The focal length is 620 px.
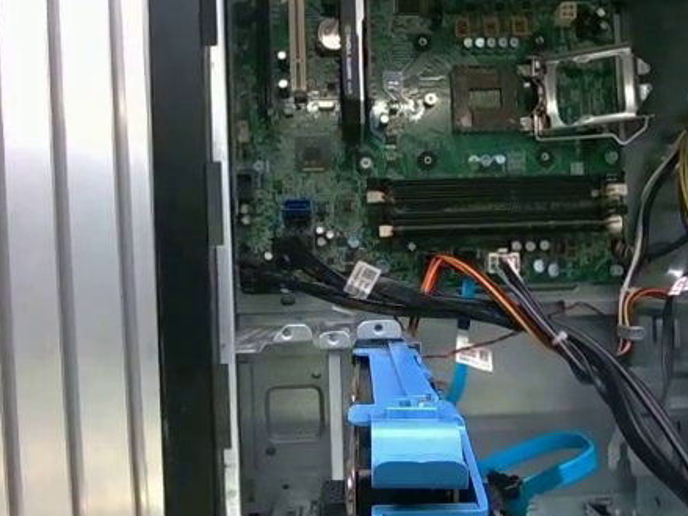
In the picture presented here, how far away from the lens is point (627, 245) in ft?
1.270

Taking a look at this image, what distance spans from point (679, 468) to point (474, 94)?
240 mm

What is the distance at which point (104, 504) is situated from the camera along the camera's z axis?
39.9cm

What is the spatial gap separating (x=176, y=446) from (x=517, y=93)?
0.293 metres

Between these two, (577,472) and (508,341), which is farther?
(508,341)

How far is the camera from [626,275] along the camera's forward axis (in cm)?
38.7

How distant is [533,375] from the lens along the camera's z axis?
40.3cm

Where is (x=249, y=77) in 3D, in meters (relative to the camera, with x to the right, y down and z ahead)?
(-0.058, -0.112, 0.390)

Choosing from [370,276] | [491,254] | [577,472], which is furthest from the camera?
[491,254]

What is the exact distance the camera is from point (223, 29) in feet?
0.793

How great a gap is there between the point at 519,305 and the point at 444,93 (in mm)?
143

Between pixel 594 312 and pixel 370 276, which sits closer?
pixel 370 276

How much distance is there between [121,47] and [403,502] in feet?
1.245

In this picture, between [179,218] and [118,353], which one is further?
[118,353]

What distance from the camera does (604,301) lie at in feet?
1.288

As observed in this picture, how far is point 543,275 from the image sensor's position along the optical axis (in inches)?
15.26

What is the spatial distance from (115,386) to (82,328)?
43 mm

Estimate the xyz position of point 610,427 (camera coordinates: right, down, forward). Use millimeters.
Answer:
(176, 112, 401)

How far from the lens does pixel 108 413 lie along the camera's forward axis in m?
0.401

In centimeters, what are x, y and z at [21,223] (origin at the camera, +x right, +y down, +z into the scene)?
(-20.8, -2.2, 40.6)

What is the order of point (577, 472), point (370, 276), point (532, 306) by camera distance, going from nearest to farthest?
point (577, 472), point (370, 276), point (532, 306)

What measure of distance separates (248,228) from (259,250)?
0.015m

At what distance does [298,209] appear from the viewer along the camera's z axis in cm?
38.0
